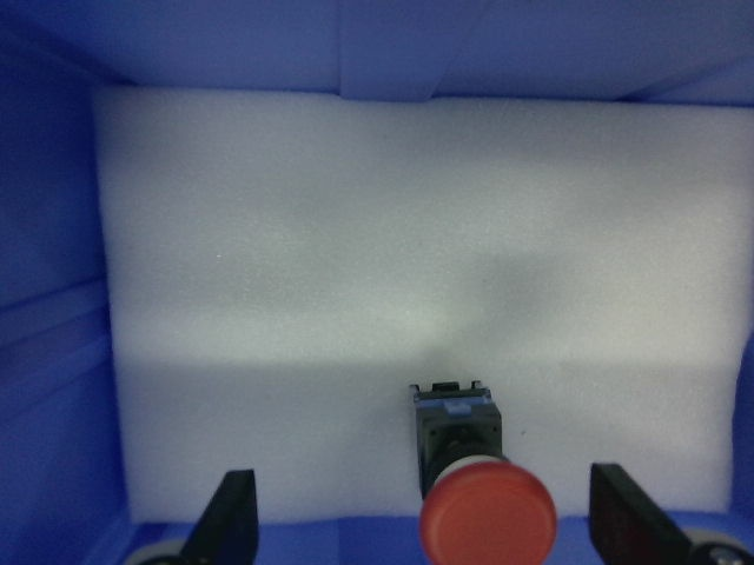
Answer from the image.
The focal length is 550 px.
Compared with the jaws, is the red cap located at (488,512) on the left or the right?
right

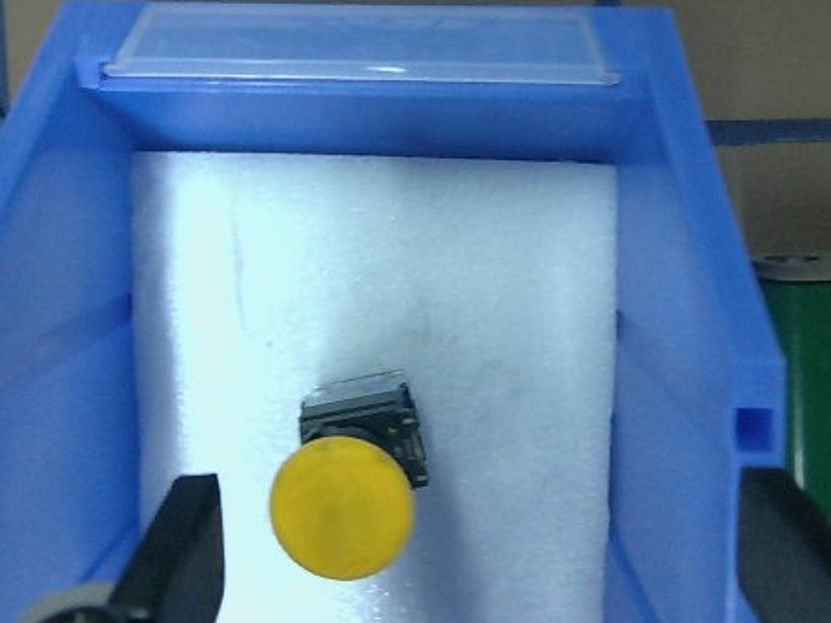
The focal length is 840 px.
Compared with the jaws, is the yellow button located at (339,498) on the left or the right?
left

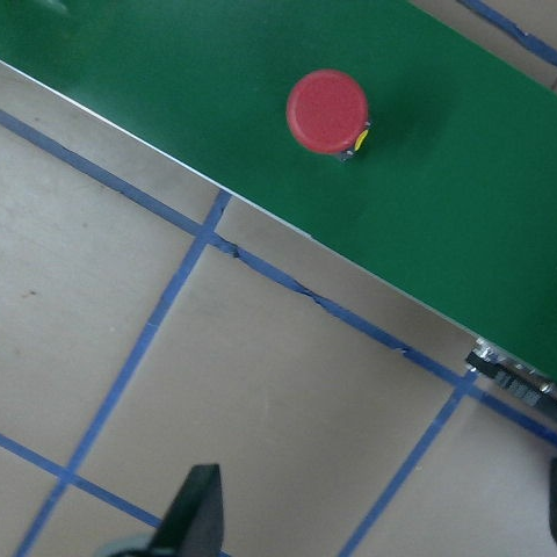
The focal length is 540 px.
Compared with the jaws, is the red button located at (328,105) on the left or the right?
left

